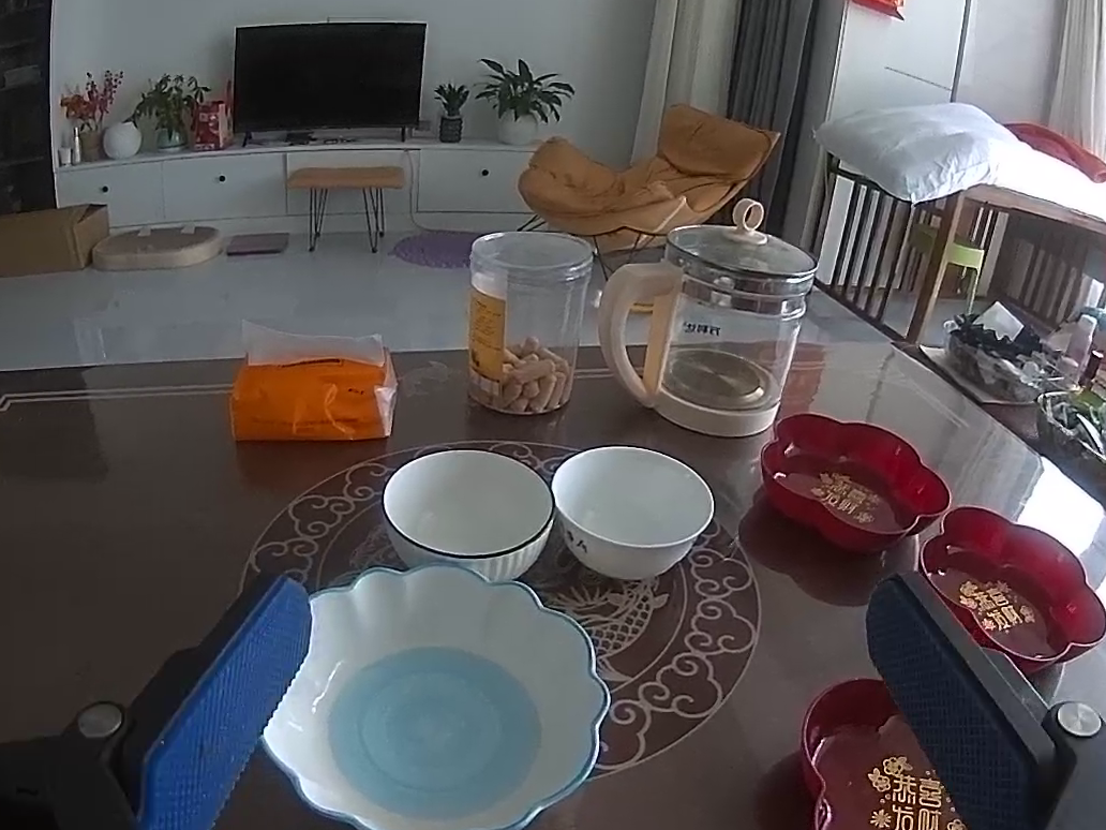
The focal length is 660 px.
Does the orange tissue pack @ [298, 387] have a width larger than 4.6cm? Reply YES or NO. YES
